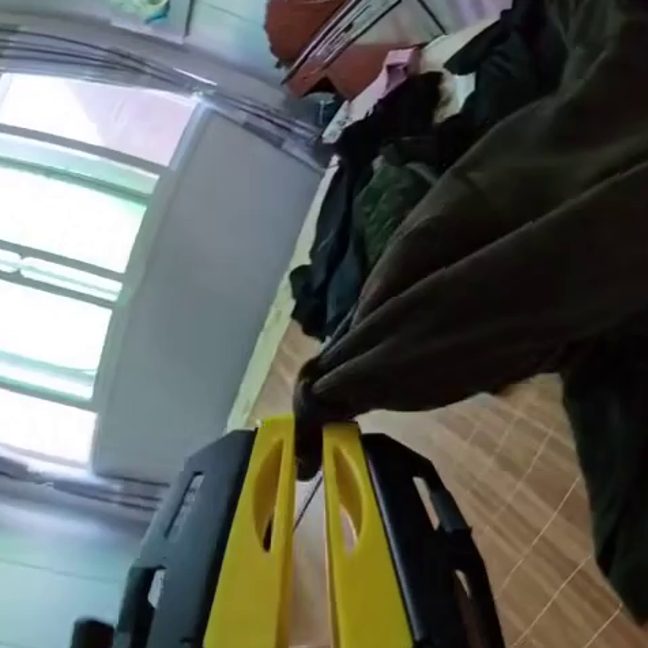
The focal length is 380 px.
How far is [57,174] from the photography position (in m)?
2.202

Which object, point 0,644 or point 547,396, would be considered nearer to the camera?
point 547,396

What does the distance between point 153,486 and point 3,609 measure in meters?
1.477

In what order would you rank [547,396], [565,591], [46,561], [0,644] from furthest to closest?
[46,561] > [0,644] > [547,396] > [565,591]

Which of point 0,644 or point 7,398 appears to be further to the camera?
point 7,398

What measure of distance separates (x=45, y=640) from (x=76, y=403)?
1685 millimetres

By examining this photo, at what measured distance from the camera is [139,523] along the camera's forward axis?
257.6cm

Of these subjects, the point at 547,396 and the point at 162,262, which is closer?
the point at 547,396

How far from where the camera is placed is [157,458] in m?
2.638

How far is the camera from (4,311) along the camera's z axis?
2.239 metres

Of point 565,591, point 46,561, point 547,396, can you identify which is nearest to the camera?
point 565,591

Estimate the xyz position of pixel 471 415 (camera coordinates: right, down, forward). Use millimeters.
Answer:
(250, 142, 604)

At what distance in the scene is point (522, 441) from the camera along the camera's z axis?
501 mm

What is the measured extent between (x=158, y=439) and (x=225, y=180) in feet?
6.169

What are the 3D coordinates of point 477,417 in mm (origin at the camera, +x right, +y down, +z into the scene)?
(255, 142, 593)

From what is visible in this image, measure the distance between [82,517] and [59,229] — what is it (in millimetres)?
2188

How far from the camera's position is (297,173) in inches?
100.55

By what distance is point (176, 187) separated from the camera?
93.02 inches

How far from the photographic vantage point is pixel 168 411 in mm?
2593

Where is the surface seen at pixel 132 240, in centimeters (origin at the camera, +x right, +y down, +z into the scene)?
(-127.6, -63.3, 246.1)

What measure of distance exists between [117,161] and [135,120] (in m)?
0.299

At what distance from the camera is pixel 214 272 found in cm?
251.8

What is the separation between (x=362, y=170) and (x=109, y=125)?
7.059 feet
